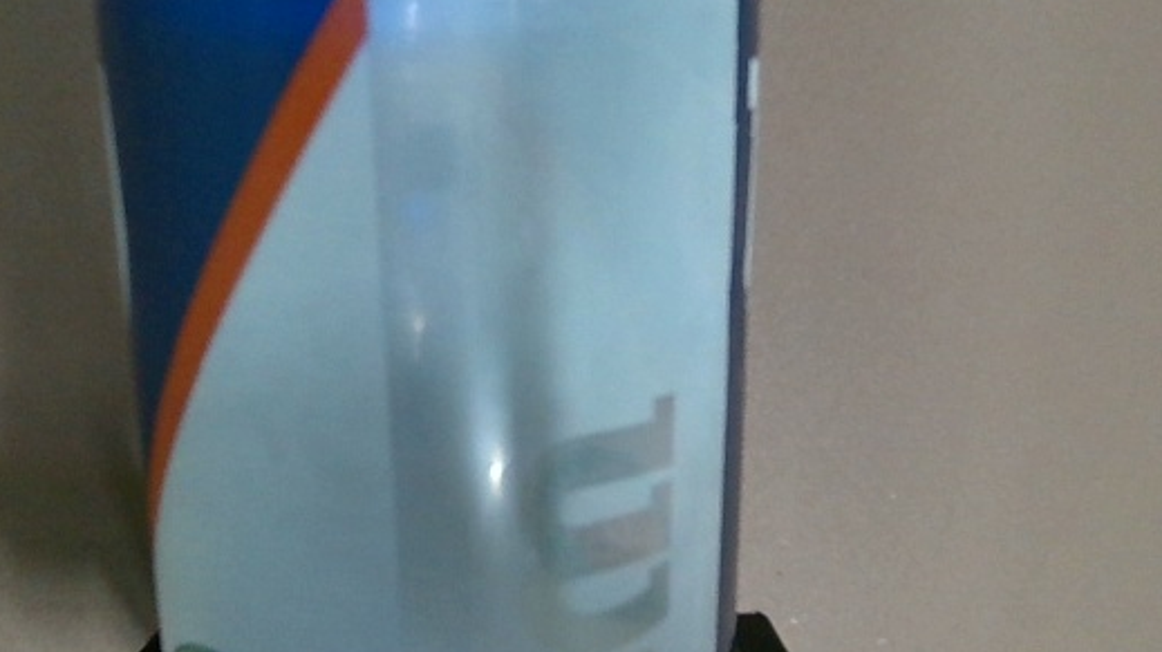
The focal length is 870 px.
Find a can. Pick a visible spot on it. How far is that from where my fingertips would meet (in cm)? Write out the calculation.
Where the fingertips would meet: pixel (469, 635), depth ≈ 16.4 cm
Can: pixel (428, 36), depth ≈ 8.4 cm
Forward = object depth − fingertip depth = 8.4 − 16.4 = -8.0 cm
Right of the fingertips ≈ 0.1 cm
Down from the fingertips ≈ -8.7 cm
Straight-line distance = √(forward² + right² + down²) = √((-8.0)² + 0.1² + (-8.7)²) = 11.8 cm
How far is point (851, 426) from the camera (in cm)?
16.7
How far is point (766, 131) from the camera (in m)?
0.153
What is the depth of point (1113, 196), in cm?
16.8
